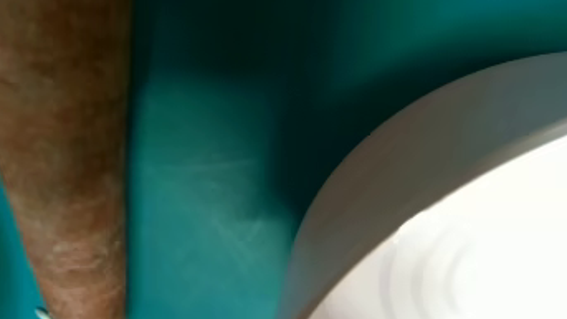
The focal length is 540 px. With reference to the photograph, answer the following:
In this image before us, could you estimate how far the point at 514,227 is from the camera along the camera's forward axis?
11.2 cm

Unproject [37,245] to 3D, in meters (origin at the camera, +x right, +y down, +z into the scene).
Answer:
(-0.045, 0.016, 0.096)

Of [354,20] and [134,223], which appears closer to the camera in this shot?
[354,20]

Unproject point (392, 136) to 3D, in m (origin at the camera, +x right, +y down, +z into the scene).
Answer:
(0.019, -0.004, 0.098)

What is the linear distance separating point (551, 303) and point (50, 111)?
0.369 ft

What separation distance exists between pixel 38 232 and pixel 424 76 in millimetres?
75

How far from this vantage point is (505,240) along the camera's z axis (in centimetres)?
11.3

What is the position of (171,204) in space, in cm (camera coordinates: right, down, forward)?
(-2.4, 0.9, 11.3)

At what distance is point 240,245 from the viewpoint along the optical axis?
11.8 cm

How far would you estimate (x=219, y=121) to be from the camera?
0.340 ft

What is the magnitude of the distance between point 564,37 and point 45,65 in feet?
0.280

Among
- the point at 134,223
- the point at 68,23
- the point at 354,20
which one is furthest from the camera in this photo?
the point at 134,223

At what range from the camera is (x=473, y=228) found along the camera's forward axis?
111 millimetres

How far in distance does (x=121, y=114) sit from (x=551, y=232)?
0.089 metres

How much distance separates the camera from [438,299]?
0.400ft

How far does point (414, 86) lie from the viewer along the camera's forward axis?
0.327 feet

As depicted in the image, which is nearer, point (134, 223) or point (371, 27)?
point (371, 27)

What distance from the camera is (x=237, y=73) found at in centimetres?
9.9

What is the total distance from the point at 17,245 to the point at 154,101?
0.051 meters

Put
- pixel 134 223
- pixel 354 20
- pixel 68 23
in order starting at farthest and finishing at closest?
pixel 134 223
pixel 354 20
pixel 68 23

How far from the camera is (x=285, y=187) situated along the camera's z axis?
110mm

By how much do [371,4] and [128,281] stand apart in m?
0.081

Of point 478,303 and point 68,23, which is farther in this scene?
point 478,303
